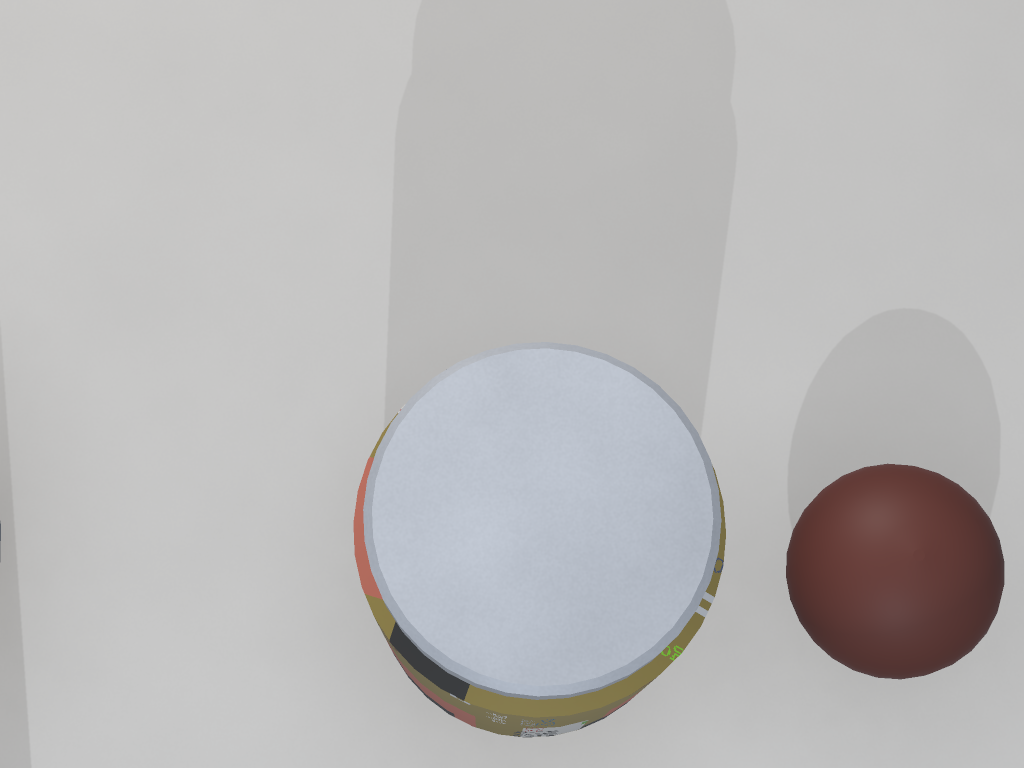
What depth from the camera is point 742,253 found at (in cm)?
53.3

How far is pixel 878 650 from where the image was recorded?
46.2 cm

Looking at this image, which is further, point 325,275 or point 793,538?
point 325,275

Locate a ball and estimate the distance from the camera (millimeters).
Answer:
[895,571], 455 millimeters

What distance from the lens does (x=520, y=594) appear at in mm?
388

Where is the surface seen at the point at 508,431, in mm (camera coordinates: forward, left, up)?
(397, 1, -10)

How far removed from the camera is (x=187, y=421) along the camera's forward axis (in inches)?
20.41

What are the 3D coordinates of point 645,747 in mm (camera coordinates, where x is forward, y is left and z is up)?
(499, -37, -100)

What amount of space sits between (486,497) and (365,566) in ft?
0.114

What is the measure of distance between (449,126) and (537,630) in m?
0.202

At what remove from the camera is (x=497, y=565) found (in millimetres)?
390

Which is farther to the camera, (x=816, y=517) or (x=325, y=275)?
(x=325, y=275)

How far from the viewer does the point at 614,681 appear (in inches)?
15.28

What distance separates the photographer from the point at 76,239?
0.531 meters

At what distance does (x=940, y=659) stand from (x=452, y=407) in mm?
155

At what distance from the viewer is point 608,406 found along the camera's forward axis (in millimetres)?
398

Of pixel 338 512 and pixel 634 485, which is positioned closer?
pixel 634 485
